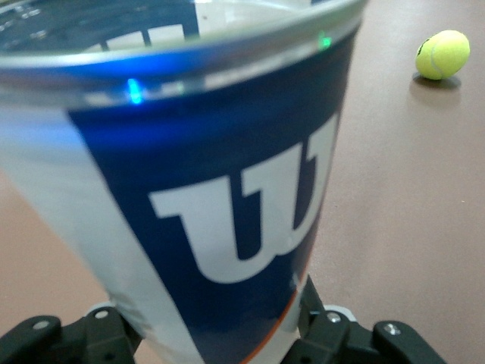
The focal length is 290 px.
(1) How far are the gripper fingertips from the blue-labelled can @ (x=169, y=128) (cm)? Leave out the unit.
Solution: 13.4
